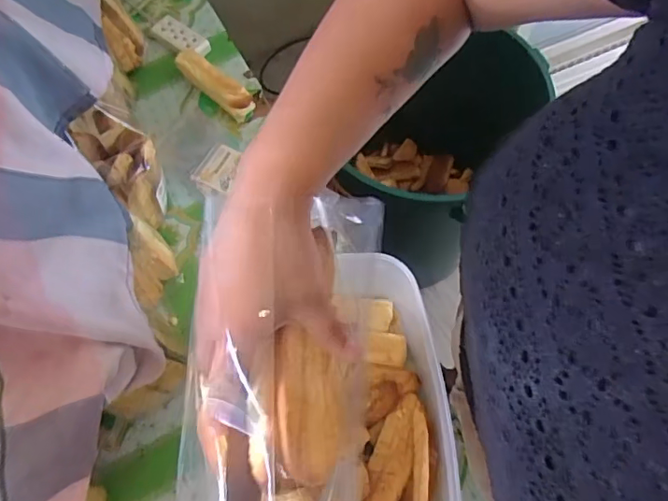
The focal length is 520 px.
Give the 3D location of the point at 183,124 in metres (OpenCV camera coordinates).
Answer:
(-0.230, -0.192, 0.802)

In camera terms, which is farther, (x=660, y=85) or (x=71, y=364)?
(x=71, y=364)

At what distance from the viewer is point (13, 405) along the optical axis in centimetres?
44.3

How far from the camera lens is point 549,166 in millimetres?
225

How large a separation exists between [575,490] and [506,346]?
6.1 centimetres

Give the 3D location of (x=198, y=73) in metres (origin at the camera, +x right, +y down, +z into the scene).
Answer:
(-0.208, -0.272, 0.805)

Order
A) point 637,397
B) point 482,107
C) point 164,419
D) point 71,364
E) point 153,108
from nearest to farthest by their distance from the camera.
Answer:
point 637,397, point 71,364, point 164,419, point 153,108, point 482,107

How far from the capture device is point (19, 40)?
19.71 inches

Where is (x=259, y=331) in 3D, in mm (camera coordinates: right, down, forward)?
(-41, 44, 287)

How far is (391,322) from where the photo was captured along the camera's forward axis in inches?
26.47

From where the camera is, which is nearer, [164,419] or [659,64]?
[659,64]

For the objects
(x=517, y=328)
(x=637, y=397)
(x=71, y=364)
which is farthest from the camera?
(x=71, y=364)

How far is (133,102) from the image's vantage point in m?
0.851

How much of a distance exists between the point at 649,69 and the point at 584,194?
0.163ft

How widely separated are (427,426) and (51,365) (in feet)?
1.237

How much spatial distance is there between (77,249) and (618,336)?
457 millimetres

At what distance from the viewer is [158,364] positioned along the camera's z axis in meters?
0.529

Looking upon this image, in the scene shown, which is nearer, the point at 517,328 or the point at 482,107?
the point at 517,328

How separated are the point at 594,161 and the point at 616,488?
0.121 meters

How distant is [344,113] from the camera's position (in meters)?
0.290

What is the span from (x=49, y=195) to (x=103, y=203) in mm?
53

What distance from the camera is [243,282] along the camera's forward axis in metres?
0.279

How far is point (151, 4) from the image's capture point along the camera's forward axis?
35.56 inches
